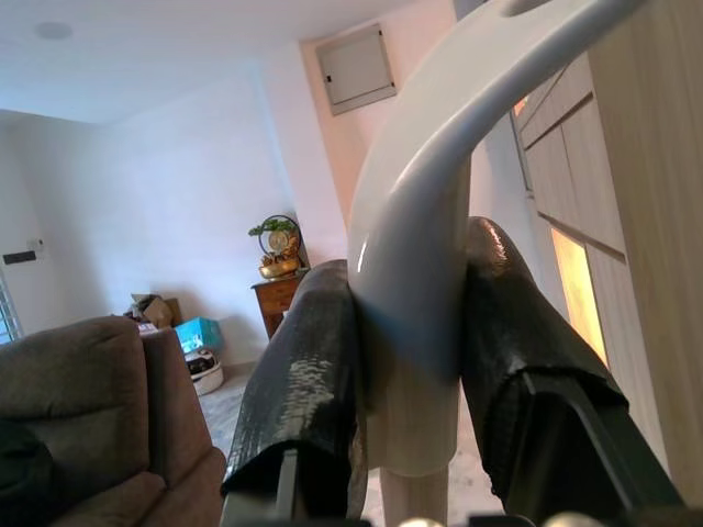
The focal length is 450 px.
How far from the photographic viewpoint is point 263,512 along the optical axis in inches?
2.86

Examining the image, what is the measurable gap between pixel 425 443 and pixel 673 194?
0.96 meters

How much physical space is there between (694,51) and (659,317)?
1.618ft

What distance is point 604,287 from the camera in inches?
45.21

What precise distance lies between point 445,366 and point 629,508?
0.03 m

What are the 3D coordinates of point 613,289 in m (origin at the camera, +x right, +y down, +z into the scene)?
(0.629, 0.077, 1.055)

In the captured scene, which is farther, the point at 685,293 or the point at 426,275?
the point at 685,293

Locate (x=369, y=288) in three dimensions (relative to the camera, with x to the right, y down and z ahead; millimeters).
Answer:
(3, 5, 73)

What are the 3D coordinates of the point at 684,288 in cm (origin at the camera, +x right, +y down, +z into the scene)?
(64.4, 6.0, 84.9)

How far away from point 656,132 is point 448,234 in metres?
0.96

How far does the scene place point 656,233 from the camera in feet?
2.78

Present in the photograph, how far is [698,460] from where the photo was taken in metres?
0.90

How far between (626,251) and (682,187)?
0.15 meters

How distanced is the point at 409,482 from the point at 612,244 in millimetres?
1034

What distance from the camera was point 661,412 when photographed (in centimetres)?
90.1

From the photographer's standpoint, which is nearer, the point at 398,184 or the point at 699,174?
the point at 398,184

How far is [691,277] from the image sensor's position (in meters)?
0.84

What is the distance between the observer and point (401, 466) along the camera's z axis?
0.10 metres

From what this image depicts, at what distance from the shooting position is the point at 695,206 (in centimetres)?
82.3

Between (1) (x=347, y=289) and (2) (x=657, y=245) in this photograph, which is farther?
(2) (x=657, y=245)

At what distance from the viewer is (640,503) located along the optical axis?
0.225 ft
